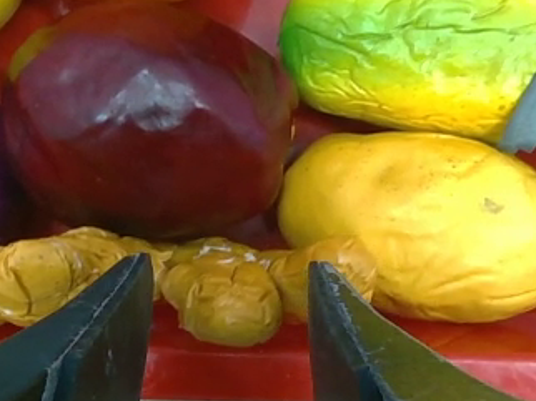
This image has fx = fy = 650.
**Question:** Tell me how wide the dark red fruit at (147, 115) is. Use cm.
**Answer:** About 7.4 cm across.

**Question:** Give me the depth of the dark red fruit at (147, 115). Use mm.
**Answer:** It's 150 mm away.

